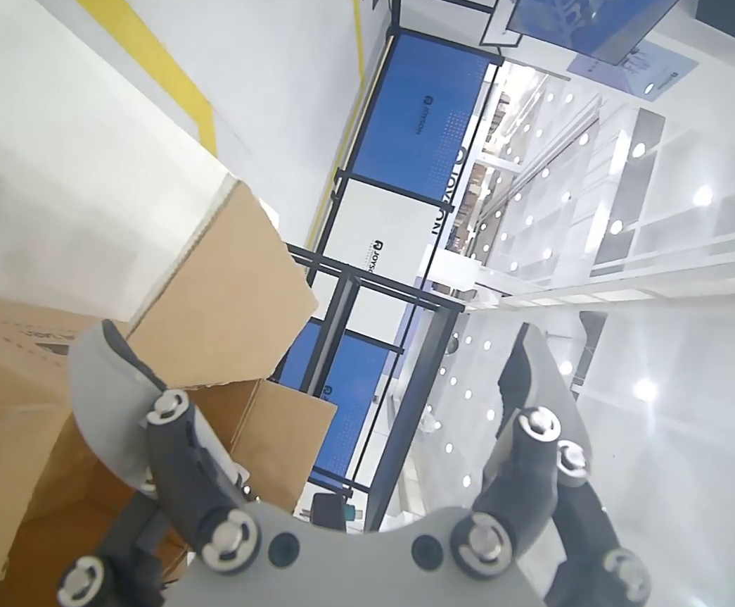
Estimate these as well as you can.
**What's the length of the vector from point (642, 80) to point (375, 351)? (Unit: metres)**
3.13 m

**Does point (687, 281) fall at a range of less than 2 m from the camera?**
nope

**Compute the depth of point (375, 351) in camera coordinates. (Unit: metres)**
3.15 m

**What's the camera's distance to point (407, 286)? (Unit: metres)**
0.98 m

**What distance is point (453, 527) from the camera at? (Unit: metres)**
0.06 m

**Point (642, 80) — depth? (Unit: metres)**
2.62 m

